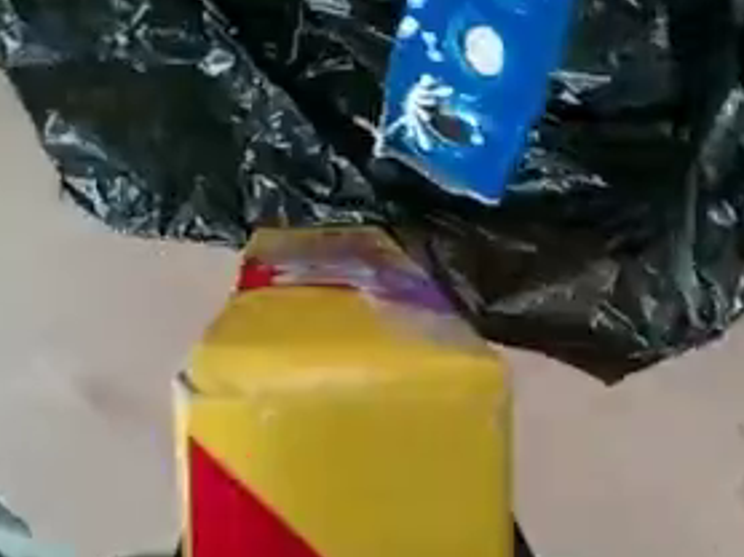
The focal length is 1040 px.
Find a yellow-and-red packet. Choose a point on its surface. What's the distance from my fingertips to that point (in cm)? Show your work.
Where the fingertips would meet: pixel (367, 510), depth ≈ 15.6 cm
Yellow-and-red packet: pixel (343, 405), depth ≈ 9.7 cm
Ahead = object depth − fingertip depth = 9.7 − 15.6 = -5.9 cm
Right of the fingertips ≈ 0.1 cm
Down from the fingertips ≈ -2.9 cm
Total distance = √(ahead² + right² + down²) = √((-5.9)² + 0.1² + (-2.9)²) = 6.6 cm
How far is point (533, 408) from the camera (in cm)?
61.4
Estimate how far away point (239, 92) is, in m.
0.451
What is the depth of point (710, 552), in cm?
67.6
